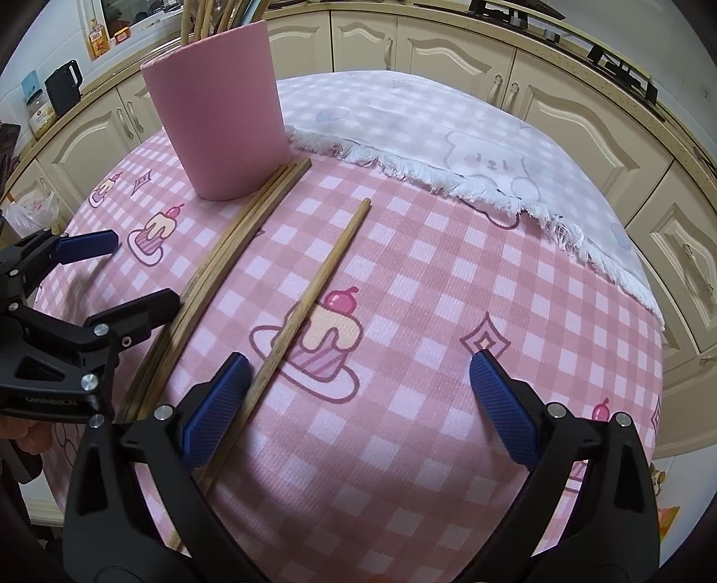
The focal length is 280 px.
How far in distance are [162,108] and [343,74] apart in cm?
25.9

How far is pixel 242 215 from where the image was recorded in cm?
15.4

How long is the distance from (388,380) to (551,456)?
0.07 meters

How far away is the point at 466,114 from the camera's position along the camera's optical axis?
22.6 cm

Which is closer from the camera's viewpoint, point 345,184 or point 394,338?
point 394,338

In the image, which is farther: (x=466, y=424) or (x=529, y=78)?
(x=529, y=78)

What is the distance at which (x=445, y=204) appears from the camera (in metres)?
0.16

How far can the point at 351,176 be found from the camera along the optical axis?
0.17m

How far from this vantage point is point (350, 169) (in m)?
0.18

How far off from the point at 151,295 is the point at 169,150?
0.20 meters

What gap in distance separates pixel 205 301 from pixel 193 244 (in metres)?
0.05

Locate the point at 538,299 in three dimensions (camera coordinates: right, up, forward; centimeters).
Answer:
(9.6, -1.3, 12.7)

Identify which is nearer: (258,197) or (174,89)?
(174,89)

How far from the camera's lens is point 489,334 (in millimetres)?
119

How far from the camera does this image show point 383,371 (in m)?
0.11

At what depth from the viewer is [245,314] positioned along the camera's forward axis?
0.13 m

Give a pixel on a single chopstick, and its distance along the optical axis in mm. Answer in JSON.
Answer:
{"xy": [313, 296], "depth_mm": 131}

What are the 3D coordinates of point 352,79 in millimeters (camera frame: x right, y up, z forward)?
(-11, 239, 275)
